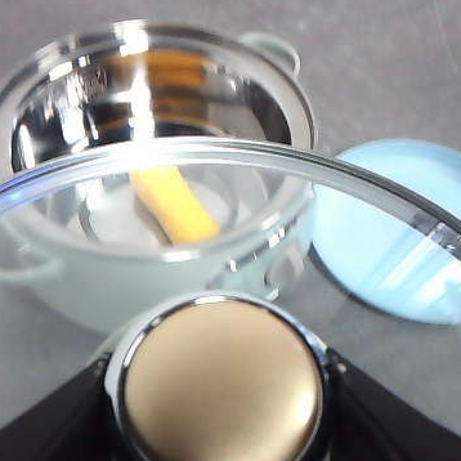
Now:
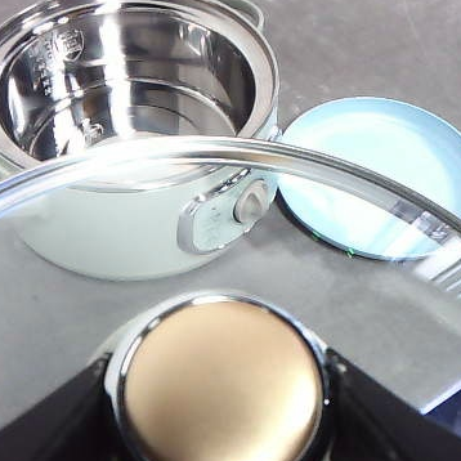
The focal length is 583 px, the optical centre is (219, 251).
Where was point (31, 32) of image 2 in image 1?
[50, 74]
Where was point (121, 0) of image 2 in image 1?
[147, 37]
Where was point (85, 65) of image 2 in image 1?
[107, 102]
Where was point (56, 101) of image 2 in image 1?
[72, 142]
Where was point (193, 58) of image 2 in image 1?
[224, 98]
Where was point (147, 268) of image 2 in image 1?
hidden
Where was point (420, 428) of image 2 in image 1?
on the gripper
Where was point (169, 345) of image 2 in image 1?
moved
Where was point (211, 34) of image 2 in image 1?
[243, 76]
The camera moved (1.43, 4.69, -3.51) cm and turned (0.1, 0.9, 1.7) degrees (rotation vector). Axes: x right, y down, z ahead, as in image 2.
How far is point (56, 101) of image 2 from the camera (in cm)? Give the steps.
In image 1: (72, 142)
Lens distortion: small
With the camera's turn undone = (72, 142) rotated by (-0.1, -0.9, -1.7) degrees = (59, 147)
Shift in y = 147 - 101 = 46 px
Pixels from centre = 147 - 251 = -104 px
Depth = (focal length * move down - pixels from centre * move ahead) / shift = (583 * 4.69 - (-104) * (-3.51)) / 46 = (2734.27 - 365.04) / 46 = 2369.23 / 46 = 51.5 cm
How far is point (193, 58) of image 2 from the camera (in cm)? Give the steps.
In image 1: (224, 98)
Lens distortion: small
With the camera's turn undone = (224, 98) rotated by (-0.1, -0.9, -1.7) degrees = (210, 99)
Shift in y = 99 - 58 = 41 px
Pixels from centre = 99 - 251 = -152 px
Depth = (focal length * move down - pixels from centre * move ahead) / shift = (583 * 4.69 - (-152) * (-3.51)) / 41 = (2734.27 - 533.52) / 41 = 2200.75 / 41 = 53.7 cm
